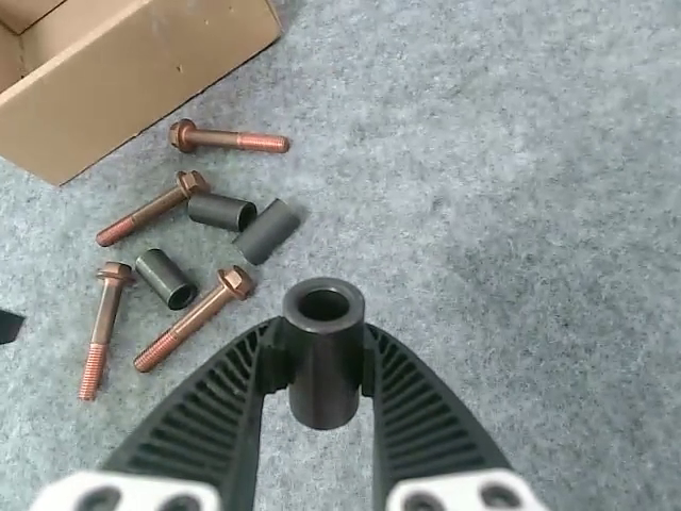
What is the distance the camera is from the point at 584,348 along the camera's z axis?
0.202m

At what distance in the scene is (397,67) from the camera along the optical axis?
28.2 cm

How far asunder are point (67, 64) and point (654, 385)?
318mm

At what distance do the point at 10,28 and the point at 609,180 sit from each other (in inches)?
17.89

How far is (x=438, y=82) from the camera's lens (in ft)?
0.886

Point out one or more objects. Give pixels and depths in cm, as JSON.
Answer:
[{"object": "sleeve", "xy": [321, 395], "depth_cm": 12.2}]

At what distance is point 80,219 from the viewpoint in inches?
12.15

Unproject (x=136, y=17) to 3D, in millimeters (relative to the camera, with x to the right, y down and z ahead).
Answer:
(-114, -127, 256)

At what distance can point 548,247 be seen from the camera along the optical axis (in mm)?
221

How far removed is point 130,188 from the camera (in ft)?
1.006

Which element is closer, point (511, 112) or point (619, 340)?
point (619, 340)

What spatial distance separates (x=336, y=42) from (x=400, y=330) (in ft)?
0.619

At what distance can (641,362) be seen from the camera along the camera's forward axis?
0.194 metres

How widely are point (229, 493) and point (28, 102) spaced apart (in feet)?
0.883

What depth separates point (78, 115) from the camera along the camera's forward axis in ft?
0.917

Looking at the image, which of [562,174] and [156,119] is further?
[156,119]

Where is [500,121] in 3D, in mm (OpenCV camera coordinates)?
(78, -70, 251)

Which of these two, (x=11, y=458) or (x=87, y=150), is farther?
(x=87, y=150)
